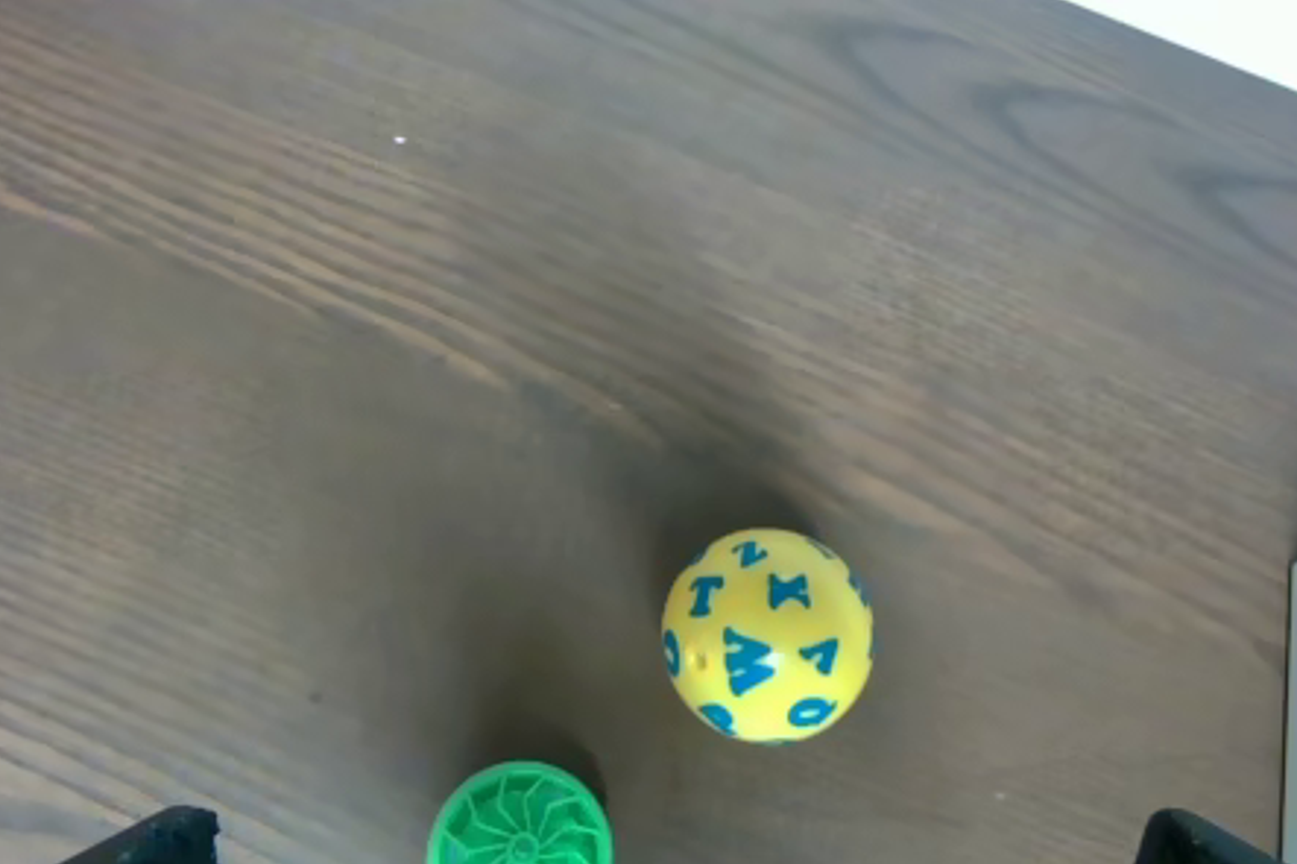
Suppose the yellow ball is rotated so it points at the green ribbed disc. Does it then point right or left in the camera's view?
left

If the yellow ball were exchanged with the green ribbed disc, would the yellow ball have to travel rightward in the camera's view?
no

